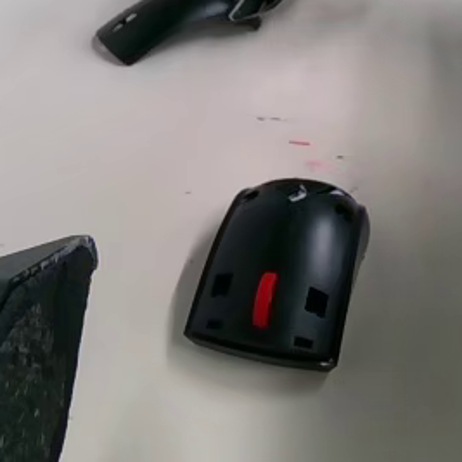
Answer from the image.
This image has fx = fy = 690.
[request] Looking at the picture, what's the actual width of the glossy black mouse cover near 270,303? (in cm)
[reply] I'd say 5.5 centimeters.
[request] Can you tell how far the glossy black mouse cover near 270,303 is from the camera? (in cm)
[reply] 24.0 centimeters or so.
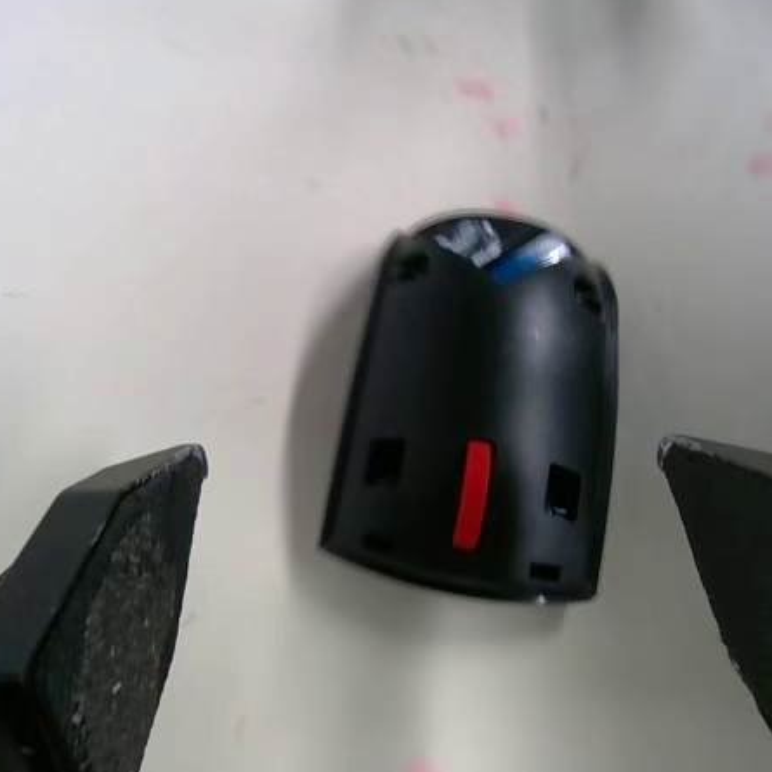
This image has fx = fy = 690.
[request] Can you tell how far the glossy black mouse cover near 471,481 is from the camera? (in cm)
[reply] 14.3 centimeters or so.
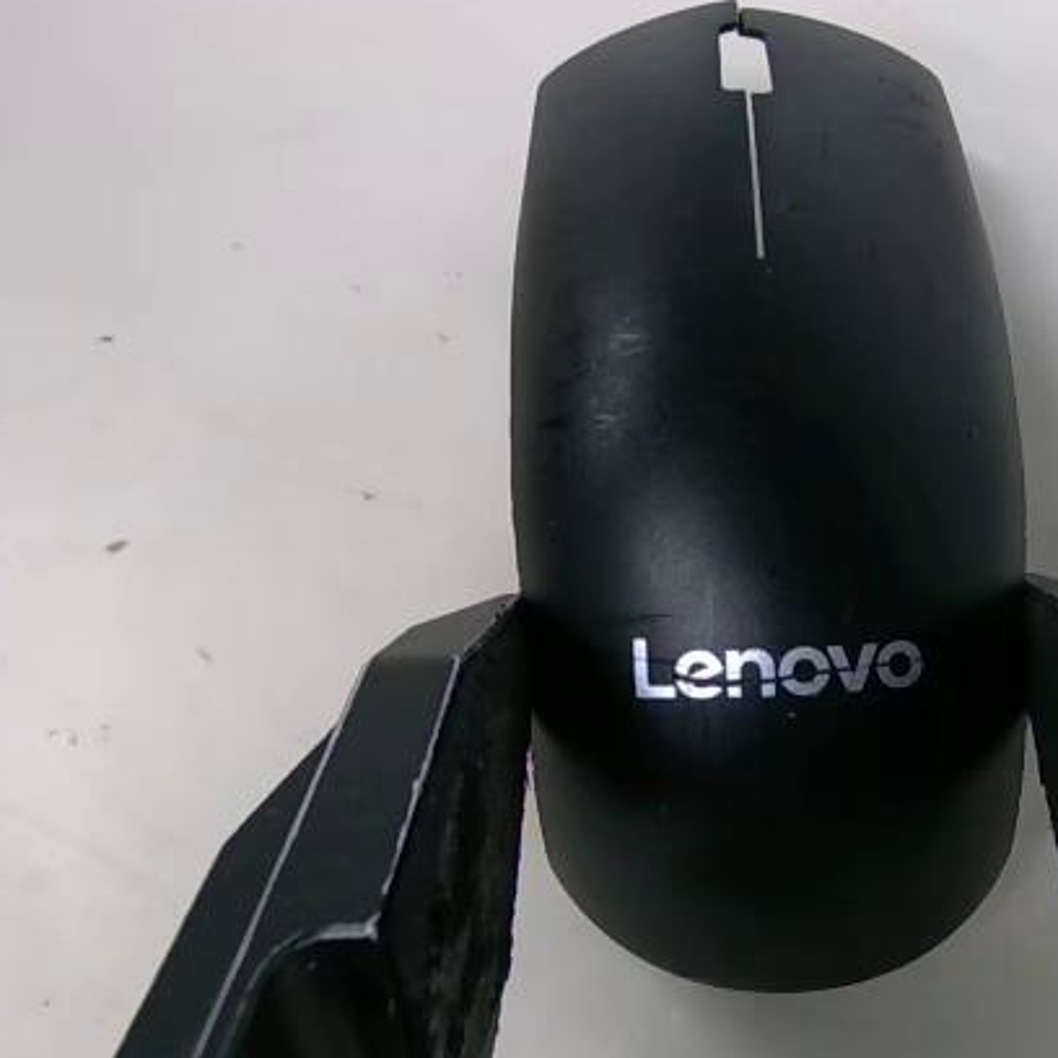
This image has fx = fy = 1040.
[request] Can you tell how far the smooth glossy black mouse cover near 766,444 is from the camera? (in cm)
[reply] 9.2 centimeters or so.
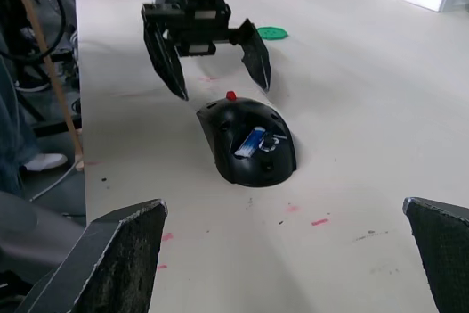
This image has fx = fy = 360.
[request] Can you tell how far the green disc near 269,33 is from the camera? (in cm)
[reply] 52.6 centimeters or so.
